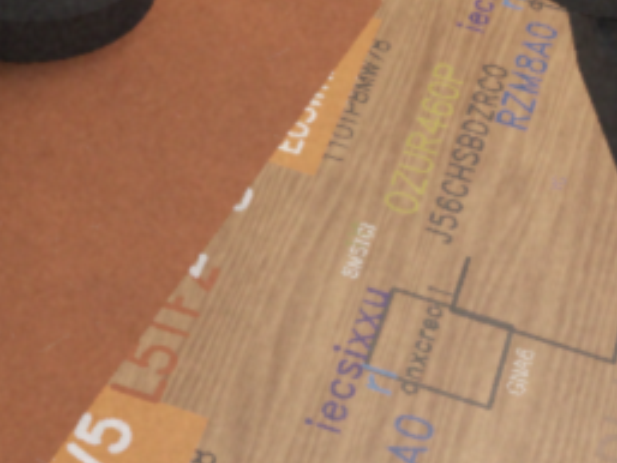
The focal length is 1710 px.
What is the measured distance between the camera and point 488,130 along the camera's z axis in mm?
851

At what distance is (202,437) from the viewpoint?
2.307ft

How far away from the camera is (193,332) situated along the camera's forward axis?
0.740 metres

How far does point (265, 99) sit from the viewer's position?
0.844 meters

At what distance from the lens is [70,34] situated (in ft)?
2.720
